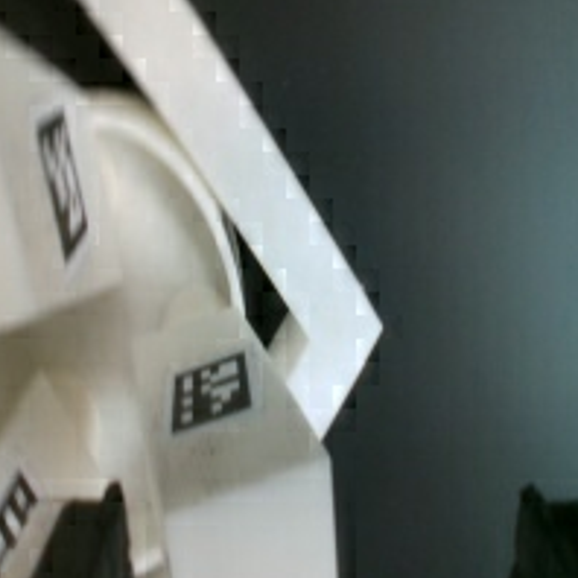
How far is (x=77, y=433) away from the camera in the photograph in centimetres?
16.1

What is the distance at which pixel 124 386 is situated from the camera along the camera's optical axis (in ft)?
0.594

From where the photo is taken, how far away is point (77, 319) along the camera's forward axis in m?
0.175

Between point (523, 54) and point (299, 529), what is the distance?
0.514 feet

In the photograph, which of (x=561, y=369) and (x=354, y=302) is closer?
(x=354, y=302)

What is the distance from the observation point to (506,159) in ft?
0.651

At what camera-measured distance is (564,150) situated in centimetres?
20.2

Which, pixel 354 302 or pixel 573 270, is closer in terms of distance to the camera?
pixel 354 302

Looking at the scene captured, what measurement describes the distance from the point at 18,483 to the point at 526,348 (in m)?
0.208

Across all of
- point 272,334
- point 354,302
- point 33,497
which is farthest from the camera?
point 272,334

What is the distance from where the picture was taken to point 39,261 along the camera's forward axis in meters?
0.099

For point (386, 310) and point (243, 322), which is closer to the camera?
point (243, 322)

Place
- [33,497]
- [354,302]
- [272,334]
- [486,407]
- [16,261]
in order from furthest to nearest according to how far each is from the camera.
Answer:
[486,407]
[272,334]
[354,302]
[33,497]
[16,261]

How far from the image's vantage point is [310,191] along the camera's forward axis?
0.620 ft

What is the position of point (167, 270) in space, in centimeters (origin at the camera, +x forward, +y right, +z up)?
(17.5, -4.6, 0.4)

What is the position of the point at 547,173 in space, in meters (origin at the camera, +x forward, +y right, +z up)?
(0.202, 0.113, 0.028)

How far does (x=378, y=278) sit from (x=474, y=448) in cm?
7.1

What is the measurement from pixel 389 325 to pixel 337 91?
63 millimetres

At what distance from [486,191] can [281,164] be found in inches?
3.87

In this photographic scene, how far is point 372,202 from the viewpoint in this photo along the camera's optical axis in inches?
7.61

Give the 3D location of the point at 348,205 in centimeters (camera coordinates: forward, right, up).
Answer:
(19.2, 2.5, 2.0)

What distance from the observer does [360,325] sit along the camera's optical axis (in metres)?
0.170
